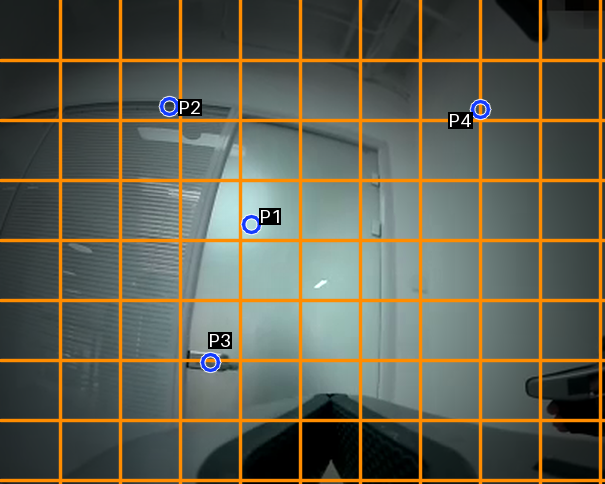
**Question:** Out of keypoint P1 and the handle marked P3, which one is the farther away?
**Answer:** Keypoint P1.

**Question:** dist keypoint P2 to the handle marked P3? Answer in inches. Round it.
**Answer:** 53 inches.

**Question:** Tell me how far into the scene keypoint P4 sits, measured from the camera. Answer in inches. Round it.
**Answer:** 37 inches.

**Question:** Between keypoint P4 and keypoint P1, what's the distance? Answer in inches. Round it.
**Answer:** 51 inches.

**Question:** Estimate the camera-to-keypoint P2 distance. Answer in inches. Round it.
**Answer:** 46 inches.

